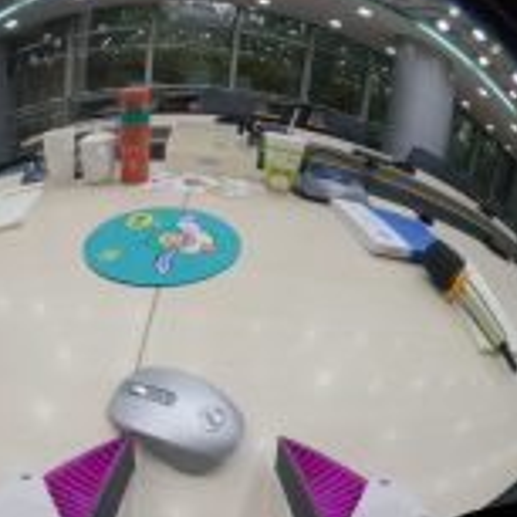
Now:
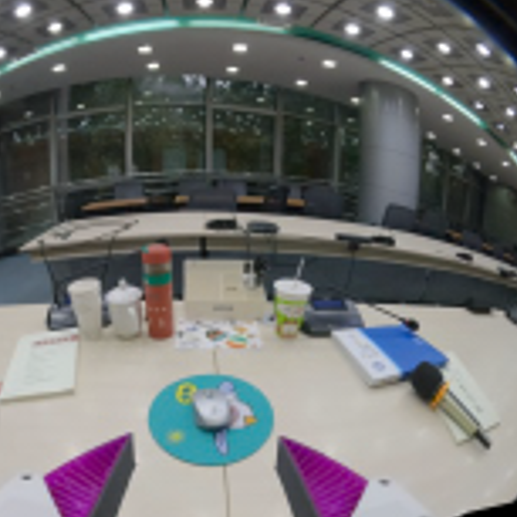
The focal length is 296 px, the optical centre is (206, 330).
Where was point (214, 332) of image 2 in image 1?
[193, 181]
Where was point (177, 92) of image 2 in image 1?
[204, 17]
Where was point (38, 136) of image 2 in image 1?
[56, 56]
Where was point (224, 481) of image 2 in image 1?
[152, 304]
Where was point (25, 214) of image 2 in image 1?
[37, 124]
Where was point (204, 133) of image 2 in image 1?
[230, 56]
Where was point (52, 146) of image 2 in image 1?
[69, 62]
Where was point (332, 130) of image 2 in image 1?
[365, 72]
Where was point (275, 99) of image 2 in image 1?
[307, 34]
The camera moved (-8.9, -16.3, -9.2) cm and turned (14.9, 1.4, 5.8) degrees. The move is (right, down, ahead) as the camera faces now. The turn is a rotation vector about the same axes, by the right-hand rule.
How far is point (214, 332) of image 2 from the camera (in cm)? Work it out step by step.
Match in image 1: (193, 181)
Lens distortion: too large to triangulate
Depth by eye: about 74.8 cm
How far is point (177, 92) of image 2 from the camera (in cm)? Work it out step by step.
Match in image 1: (204, 17)
Lens distortion: too large to triangulate
Depth by eye: about 381.8 cm
